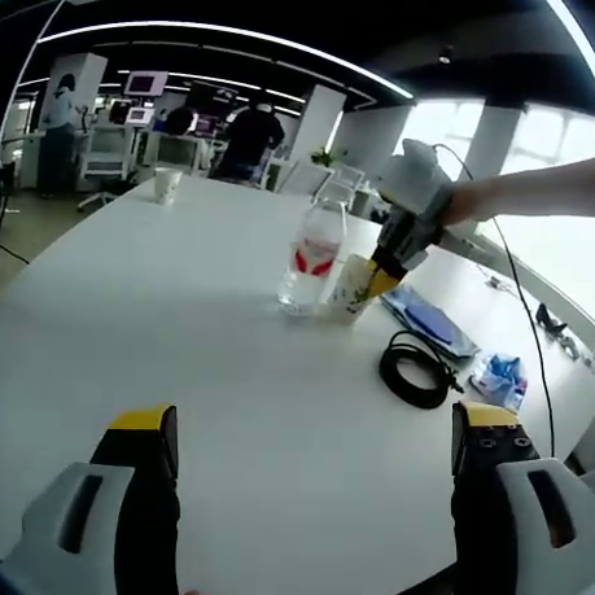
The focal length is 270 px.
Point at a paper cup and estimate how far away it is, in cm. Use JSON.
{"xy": [348, 302], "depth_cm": 37.2}
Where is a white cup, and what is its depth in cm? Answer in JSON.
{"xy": [166, 180], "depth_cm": 55.7}
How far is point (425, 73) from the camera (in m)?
2.86
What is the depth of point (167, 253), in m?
0.39
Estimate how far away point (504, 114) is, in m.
2.04
